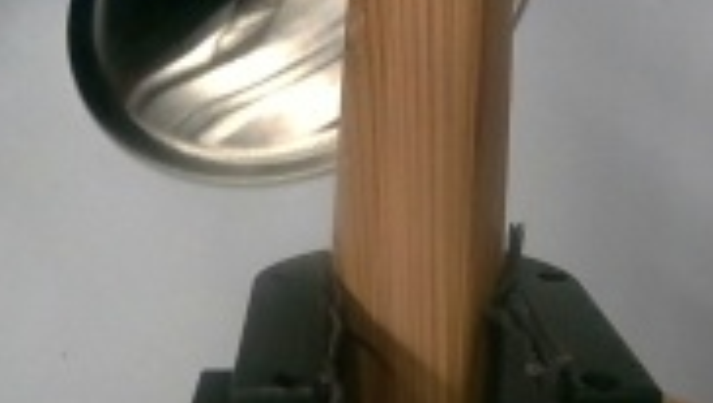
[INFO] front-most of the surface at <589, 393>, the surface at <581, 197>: surface at <589, 393>
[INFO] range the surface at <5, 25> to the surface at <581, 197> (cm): 19.8
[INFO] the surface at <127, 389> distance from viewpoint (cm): 21.8
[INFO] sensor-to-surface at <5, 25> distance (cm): 28.8
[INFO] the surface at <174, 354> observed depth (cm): 21.9
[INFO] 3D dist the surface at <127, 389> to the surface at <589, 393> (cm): 16.8
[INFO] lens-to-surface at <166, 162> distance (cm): 24.3
